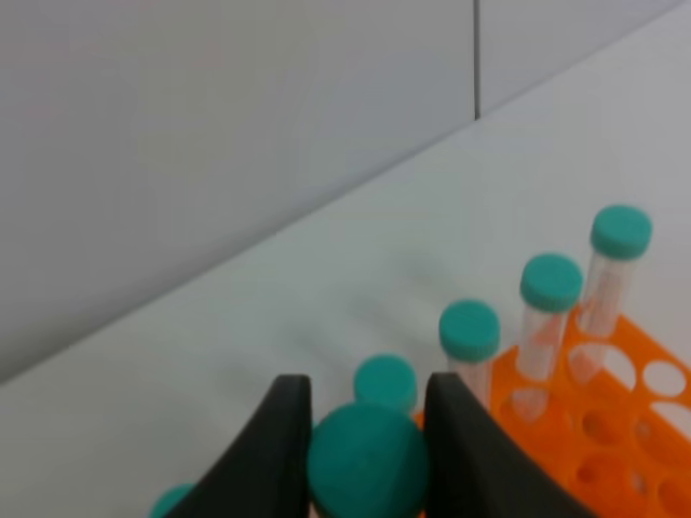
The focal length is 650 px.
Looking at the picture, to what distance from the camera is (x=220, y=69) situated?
0.342m

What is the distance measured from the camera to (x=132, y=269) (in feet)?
1.279

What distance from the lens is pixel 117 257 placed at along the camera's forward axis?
0.378 metres

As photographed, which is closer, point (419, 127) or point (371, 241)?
point (371, 241)

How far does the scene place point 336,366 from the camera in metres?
0.356

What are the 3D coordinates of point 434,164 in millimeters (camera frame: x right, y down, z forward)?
(58, -69, 455)

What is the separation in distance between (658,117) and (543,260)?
0.286 meters

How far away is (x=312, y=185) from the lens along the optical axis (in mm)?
435

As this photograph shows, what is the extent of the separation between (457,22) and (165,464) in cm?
31.5

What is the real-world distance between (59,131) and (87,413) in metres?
0.148

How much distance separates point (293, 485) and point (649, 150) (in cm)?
41.7

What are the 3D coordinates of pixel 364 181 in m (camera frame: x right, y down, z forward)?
(0.009, -0.058, 0.464)

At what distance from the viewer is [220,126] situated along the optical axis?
364 mm

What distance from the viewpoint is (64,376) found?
37.1cm

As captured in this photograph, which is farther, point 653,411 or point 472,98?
point 472,98

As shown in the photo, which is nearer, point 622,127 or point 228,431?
point 228,431

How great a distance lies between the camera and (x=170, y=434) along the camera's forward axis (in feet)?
1.114

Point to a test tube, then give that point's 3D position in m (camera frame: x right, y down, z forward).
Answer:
(368, 468), at (0.003, 0.033, 0.107)
